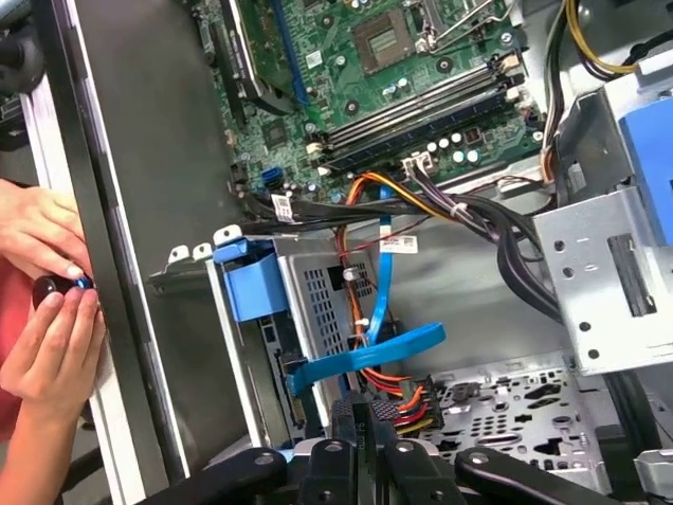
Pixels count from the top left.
Estimate, in the real 3D scene, the distance from the point at x=103, y=34 to the point at x=221, y=72. A rough figure will do. Spell it out. -> thirteen centimetres
How much more distant than the point at x=343, y=240 is the point at x=357, y=104? A rough figure will do. Spell it out. -> five centimetres
How far into the scene is the point at x=32, y=119, counting from the camera? A rough figure will do. Spell it out. -> fifty-two centimetres
